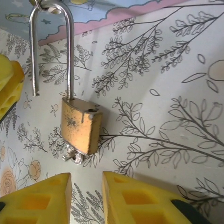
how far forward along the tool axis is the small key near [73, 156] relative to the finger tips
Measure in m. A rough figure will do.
0.03 meters.
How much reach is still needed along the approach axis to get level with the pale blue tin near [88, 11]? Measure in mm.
55 millimeters.
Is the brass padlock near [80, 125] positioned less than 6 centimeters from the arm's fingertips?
Yep.
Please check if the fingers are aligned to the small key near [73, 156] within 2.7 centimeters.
Yep.
